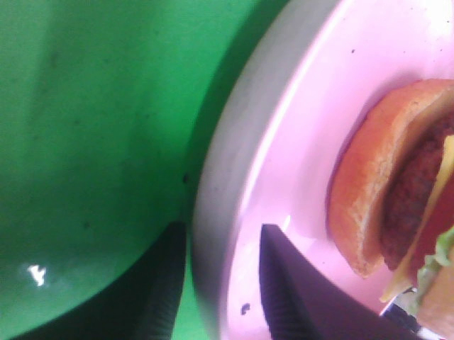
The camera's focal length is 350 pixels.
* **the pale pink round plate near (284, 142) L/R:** right
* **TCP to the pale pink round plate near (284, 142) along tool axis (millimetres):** 22
